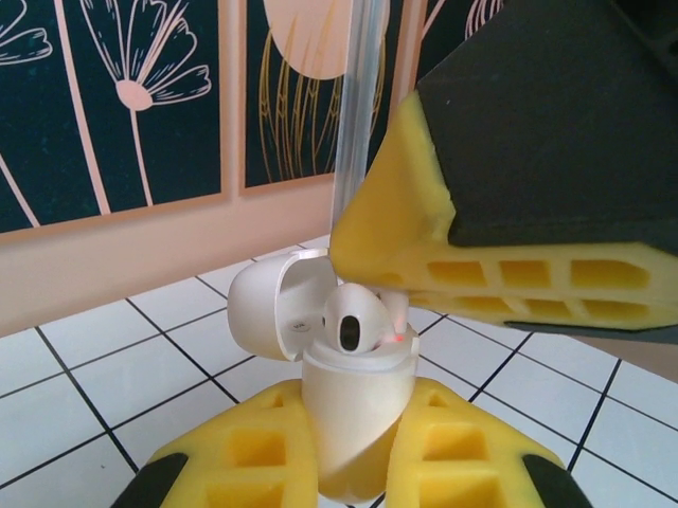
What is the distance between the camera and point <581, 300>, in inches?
The camera is 3.0 in from point <581, 300>.
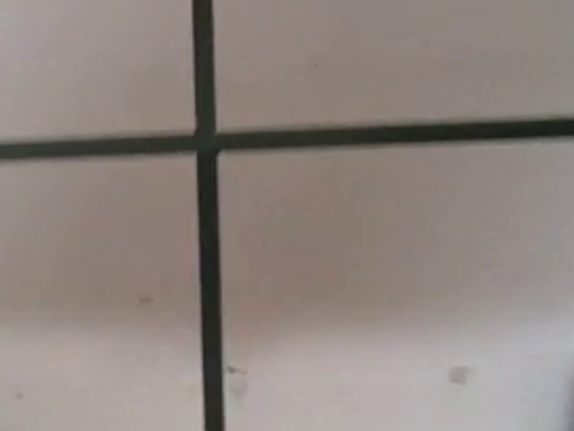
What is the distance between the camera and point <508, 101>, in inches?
The camera is 6.1 in from point <508, 101>.
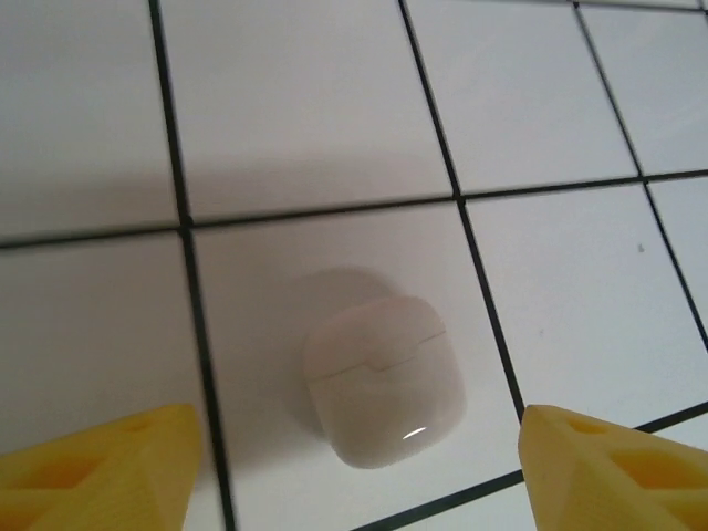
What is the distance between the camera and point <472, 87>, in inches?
The camera is 7.3 in from point <472, 87>.
